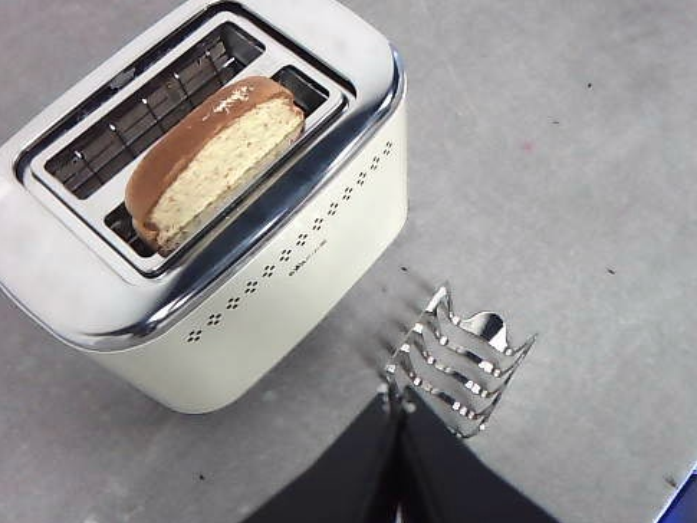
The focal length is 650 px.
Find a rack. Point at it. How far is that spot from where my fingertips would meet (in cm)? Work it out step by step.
Where the fingertips would meet: at (397, 408), depth ≈ 13.3 cm
Rack: at (457, 364), depth ≈ 49.7 cm
Forward = object depth - fingertip depth = 49.7 - 13.3 = 36.4 cm
Right of the fingertips ≈ 4.6 cm
Down from the fingertips ≈ 4.0 cm
Total distance = √(forward² + right² + down²) = √(36.4² + 4.6² + 4.0²) = 36.9 cm
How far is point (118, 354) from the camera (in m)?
0.335
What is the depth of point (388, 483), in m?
0.107
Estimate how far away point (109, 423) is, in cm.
49.0
